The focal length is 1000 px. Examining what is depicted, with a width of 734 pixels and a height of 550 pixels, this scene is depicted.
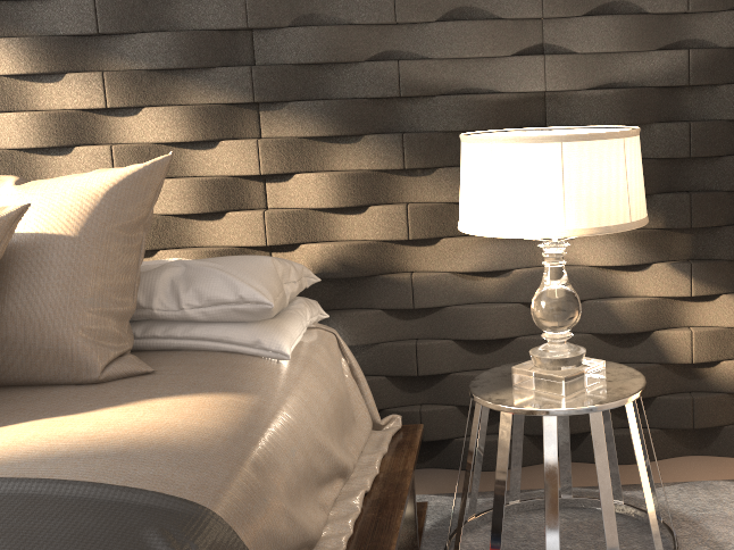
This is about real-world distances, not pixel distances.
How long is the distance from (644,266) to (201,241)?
127 centimetres

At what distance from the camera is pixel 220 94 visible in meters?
2.85

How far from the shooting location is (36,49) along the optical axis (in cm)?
287

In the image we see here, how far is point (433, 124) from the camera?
2.79 metres

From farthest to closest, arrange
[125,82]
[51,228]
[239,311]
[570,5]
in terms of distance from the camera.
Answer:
1. [125,82]
2. [570,5]
3. [239,311]
4. [51,228]

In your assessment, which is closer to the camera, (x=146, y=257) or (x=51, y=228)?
(x=51, y=228)

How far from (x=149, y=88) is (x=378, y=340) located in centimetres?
94

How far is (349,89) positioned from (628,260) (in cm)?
92

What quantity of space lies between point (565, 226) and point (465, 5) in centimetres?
86

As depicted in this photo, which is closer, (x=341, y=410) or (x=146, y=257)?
(x=341, y=410)

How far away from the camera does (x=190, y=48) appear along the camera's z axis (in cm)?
282

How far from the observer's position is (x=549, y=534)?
7.50 feet

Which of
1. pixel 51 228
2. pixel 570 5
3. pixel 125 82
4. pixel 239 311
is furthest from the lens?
pixel 125 82

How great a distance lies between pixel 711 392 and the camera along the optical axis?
2.84 meters

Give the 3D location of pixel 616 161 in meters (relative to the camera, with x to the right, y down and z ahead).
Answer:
(0.56, -0.25, 2.19)

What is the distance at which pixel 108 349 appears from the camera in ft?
7.46

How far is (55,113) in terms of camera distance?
2902mm

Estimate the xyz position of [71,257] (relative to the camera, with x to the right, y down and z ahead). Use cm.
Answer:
(-63, -4, 228)

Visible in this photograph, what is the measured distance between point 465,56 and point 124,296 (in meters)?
1.09

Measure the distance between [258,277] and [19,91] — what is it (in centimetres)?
94

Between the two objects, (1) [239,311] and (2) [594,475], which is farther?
(2) [594,475]

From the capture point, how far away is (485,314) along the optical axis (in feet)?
9.33

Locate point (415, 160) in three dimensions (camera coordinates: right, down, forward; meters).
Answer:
(0.14, -0.32, 2.79)
